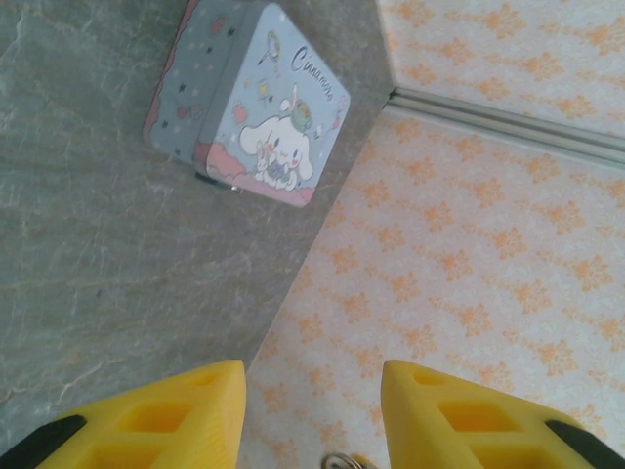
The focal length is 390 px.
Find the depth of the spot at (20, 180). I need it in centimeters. 24.0 cm
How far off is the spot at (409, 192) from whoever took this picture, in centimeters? 72.2 cm
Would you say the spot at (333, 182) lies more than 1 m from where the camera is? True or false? False
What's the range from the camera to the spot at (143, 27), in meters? 0.268 m
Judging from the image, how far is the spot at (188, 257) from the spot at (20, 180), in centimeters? 18.2 cm
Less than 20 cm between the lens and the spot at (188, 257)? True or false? False
